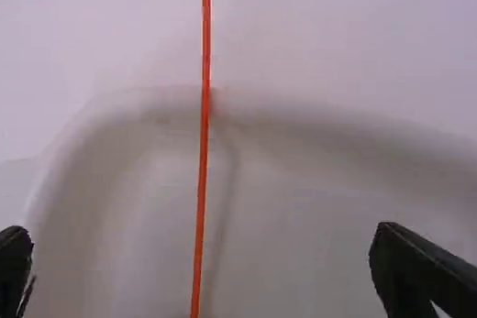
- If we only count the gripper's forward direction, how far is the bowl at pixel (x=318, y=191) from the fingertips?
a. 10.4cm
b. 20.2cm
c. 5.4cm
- c. 5.4cm
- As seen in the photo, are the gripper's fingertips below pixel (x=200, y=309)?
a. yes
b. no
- b. no
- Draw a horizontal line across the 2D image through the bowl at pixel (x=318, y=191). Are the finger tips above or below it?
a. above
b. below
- b. below
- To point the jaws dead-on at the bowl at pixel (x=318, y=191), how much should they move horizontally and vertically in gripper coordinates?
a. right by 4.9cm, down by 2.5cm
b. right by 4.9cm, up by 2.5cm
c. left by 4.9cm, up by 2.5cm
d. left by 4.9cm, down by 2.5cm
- a. right by 4.9cm, down by 2.5cm
